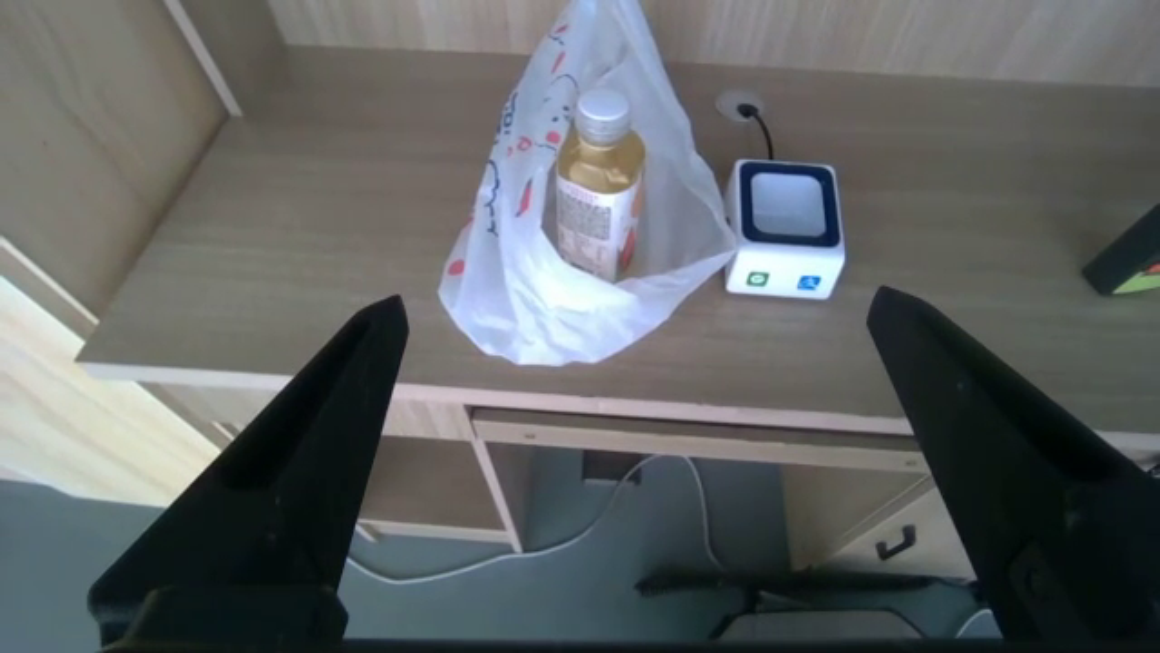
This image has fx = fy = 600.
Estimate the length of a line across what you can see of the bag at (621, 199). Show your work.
Physical size ≈ 21.7 cm
Opposite edges: (492, 152), (734, 240)
Size in pixels = sqrt((734 - 492)^2 + (240 - 152)^2) = 258 px
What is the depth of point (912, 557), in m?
0.863
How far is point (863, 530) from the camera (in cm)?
80.5
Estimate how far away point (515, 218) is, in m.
0.431
